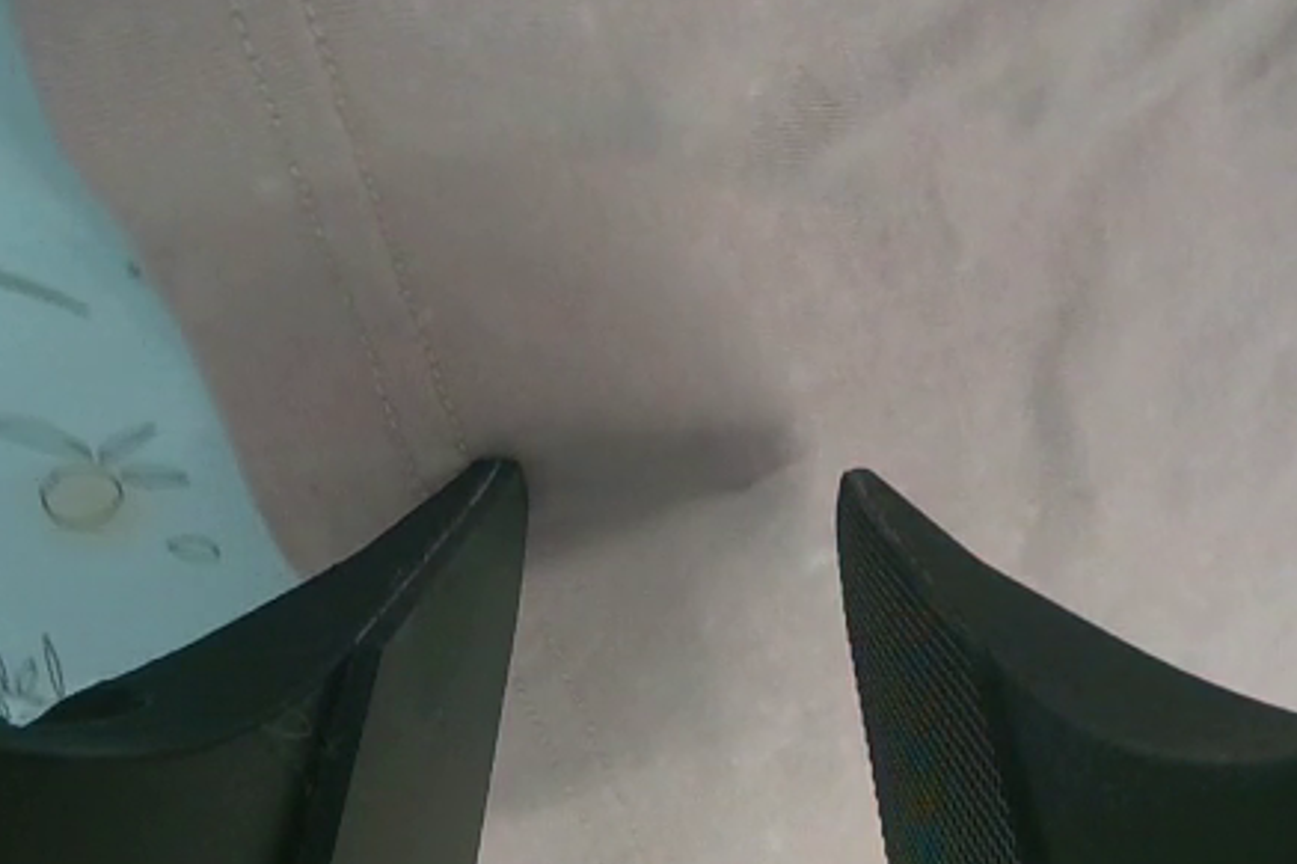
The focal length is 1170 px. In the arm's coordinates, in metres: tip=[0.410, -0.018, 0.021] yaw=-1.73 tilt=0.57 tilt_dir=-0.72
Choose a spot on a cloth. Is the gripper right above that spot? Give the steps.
Cloth: pixel (1049, 72)
Going straight down, the gripper lands at: (647, 456)
Gap right in the image: about 0.057 m
Gap up in the image: about 0.048 m
Image right, in the arm's axes = (cos(yaw), sin(yaw)) = (cos(-1.73), sin(-1.73)) = (-0.159, -0.987)
Image up, in the arm's axes = (-sin(yaw), cos(yaw)) = (0.987, -0.159)
Move = gap right * image right + gap up * image up = 0.057 * (-0.159, -0.987) + 0.048 * (0.987, -0.159) = (0.038, -0.064) m
Goal = tip + move = (0.410, -0.018) + (0.038, -0.064) = (0.448, -0.082) m
Distance to move = sqrt(0.038^2 + (-0.064)^2) = 0.074 m
Lined up (within 0.02 m)? 0.074 >= 0.02, so no
